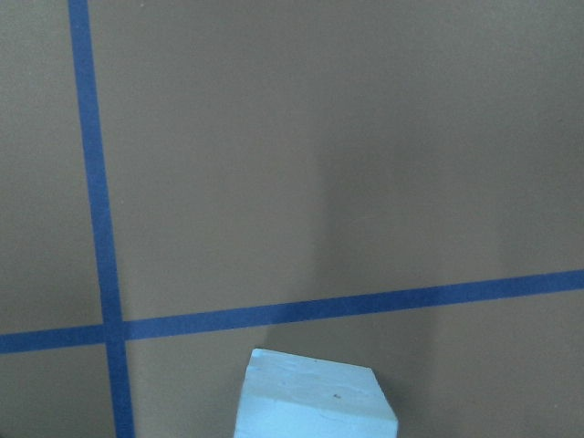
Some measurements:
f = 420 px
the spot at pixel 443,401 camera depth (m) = 0.22
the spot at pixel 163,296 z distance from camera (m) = 0.22
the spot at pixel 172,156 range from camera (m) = 0.22
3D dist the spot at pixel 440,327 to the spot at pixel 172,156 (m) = 0.16
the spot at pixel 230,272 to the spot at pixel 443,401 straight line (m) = 0.13
